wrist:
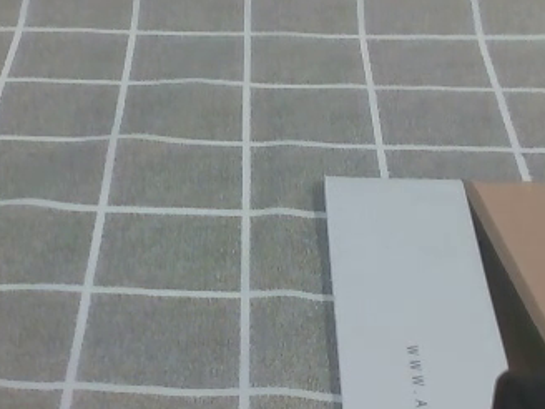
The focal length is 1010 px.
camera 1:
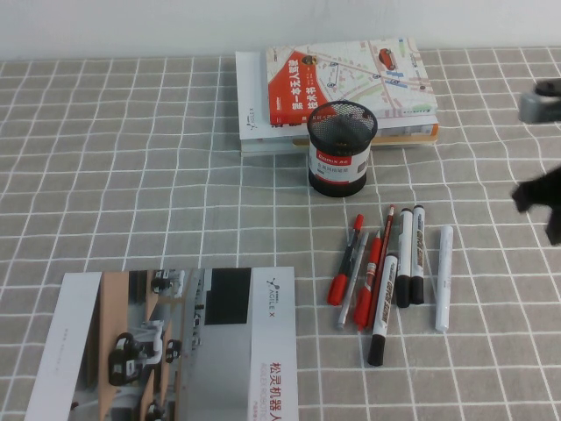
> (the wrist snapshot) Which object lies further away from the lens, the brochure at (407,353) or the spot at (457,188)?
My answer is the spot at (457,188).
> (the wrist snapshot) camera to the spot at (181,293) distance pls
It's about 0.297 metres away.
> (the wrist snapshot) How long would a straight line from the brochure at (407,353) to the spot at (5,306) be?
The distance is about 0.117 metres.
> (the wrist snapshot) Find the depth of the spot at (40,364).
The spot at (40,364) sits about 0.276 metres away.
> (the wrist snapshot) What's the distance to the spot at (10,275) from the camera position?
I'd say 0.304 metres.
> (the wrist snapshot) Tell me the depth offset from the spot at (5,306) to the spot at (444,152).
Around 0.053 metres deeper.
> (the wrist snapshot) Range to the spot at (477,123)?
0.359 metres.
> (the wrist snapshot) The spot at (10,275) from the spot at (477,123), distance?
It comes to 0.168 metres.
